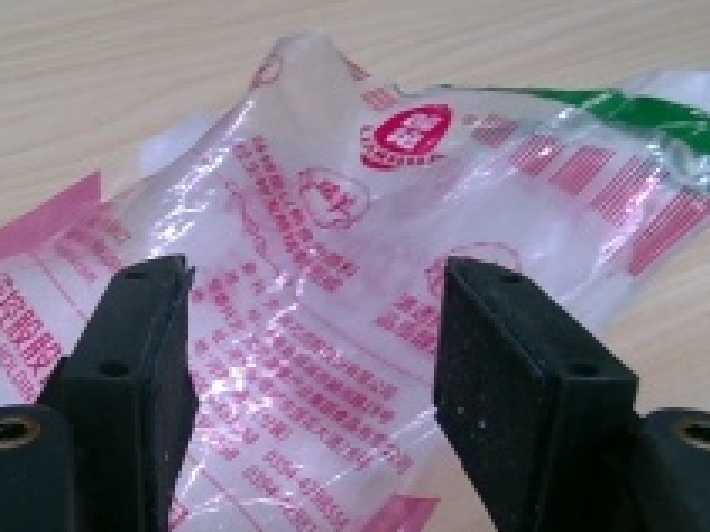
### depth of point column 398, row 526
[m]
0.14 m

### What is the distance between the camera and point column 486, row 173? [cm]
19 cm

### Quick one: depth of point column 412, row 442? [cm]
14 cm

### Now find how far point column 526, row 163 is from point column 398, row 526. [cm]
9 cm

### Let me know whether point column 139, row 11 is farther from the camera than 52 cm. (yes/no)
No

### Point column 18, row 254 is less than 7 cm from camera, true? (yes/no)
No

